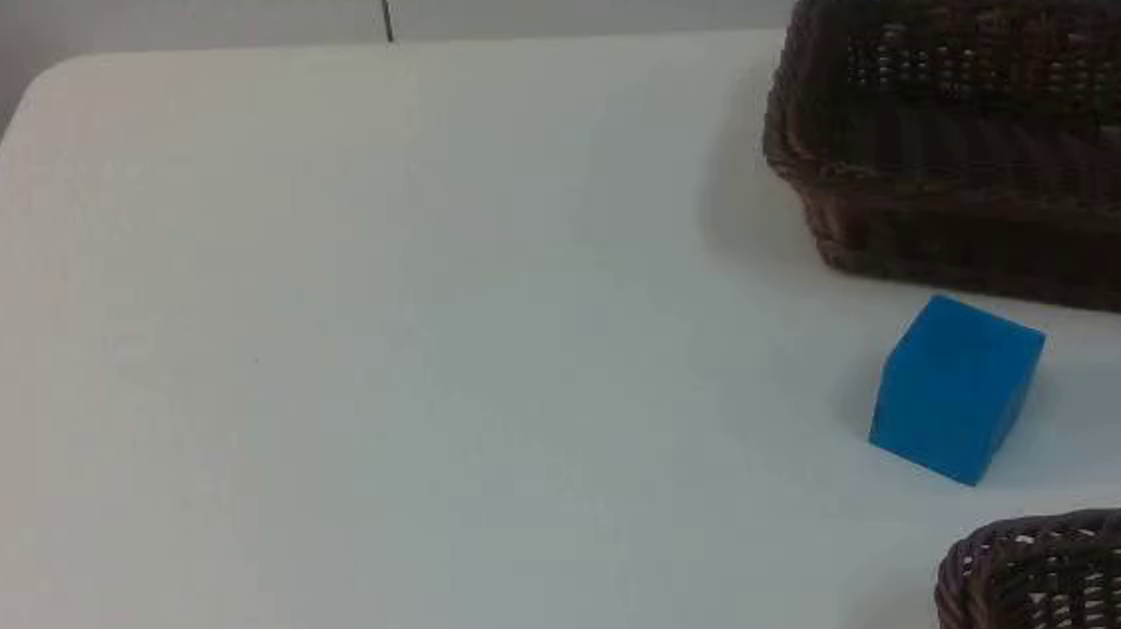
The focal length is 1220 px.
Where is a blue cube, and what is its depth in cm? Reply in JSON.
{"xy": [960, 369], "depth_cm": 48.9}
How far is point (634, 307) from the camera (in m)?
0.589
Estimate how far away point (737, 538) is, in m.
0.497
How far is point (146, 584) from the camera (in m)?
0.487
